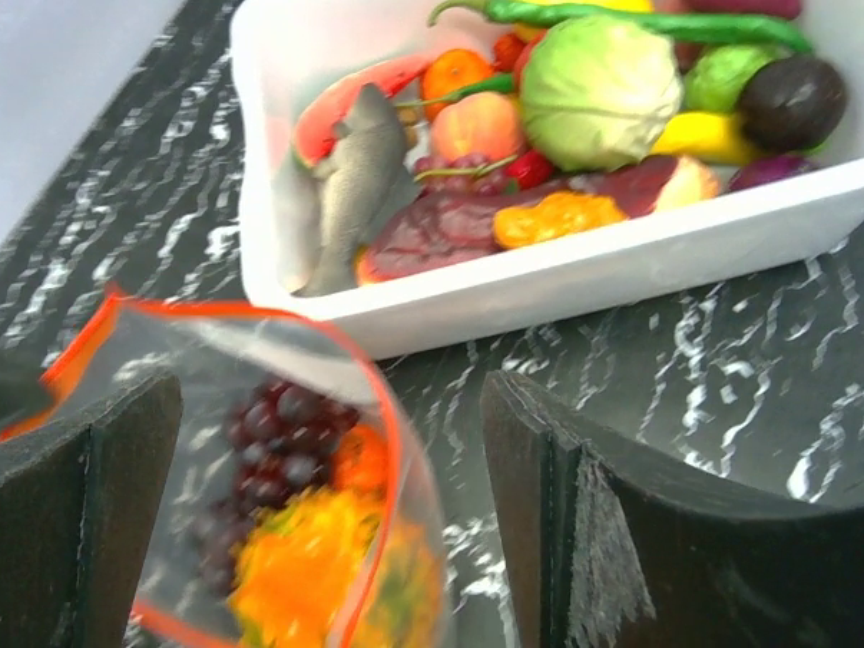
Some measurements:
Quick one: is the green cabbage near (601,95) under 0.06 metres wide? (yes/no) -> no
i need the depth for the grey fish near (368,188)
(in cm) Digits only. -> 45.7
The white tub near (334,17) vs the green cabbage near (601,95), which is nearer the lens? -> green cabbage
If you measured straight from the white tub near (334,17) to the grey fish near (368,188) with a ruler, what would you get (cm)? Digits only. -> 17.1
